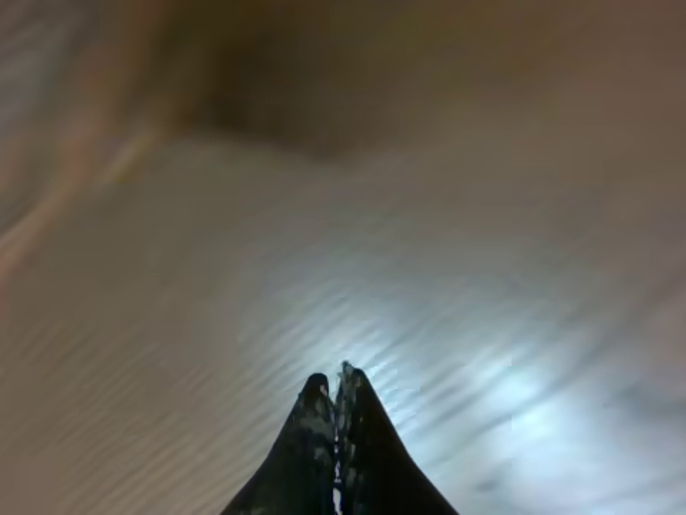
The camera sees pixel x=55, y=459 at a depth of 19 centimetres.
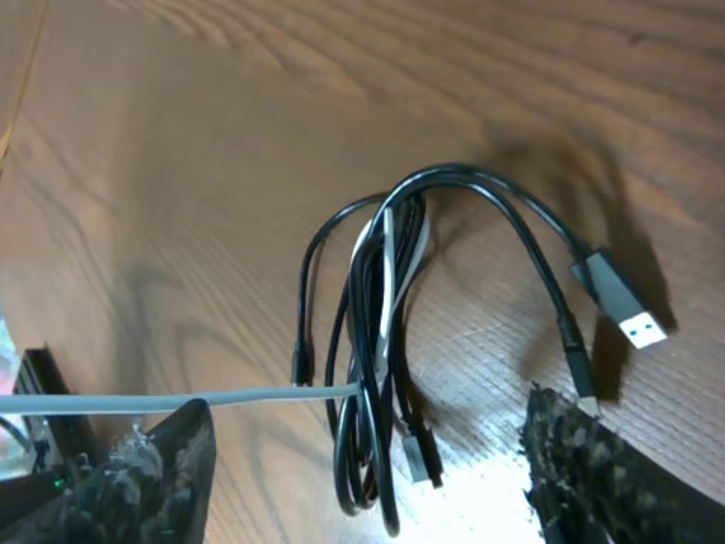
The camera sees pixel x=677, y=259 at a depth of 18 centimetres.
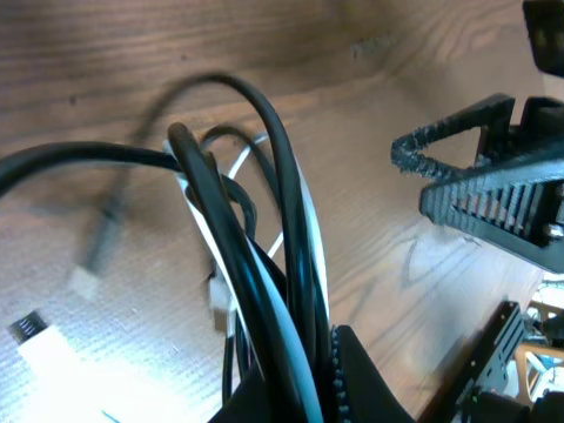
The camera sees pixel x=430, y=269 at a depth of 46 centimetres.
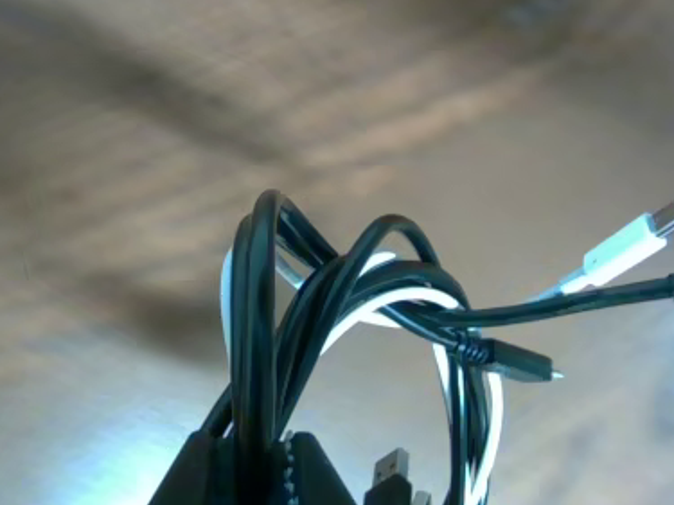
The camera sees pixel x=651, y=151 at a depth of 39 centimetres.
